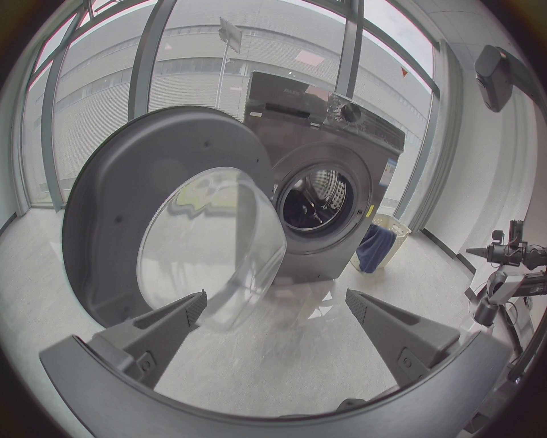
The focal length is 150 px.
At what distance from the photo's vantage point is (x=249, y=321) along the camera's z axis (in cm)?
54.8

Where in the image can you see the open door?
(165, 211)

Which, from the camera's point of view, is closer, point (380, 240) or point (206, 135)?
point (206, 135)

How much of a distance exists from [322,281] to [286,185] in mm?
632

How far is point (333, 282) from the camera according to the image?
0.80m

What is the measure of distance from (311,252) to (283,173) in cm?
37.5

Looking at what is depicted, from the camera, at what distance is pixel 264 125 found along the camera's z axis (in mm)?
347

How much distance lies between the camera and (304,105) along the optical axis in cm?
32.2

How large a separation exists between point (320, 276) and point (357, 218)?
0.37m

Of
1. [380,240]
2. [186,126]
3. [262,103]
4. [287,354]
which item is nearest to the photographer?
[186,126]

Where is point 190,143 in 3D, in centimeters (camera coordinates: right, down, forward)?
(-9.4, -8.7, 14.4)

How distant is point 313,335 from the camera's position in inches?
20.67

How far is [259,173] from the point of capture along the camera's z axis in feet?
0.99

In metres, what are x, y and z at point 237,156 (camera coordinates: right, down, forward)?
(-0.057, -0.100, 0.224)

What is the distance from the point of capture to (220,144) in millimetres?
181

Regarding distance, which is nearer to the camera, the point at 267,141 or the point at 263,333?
the point at 267,141

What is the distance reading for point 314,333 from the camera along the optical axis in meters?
0.54

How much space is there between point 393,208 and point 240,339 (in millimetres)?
2355
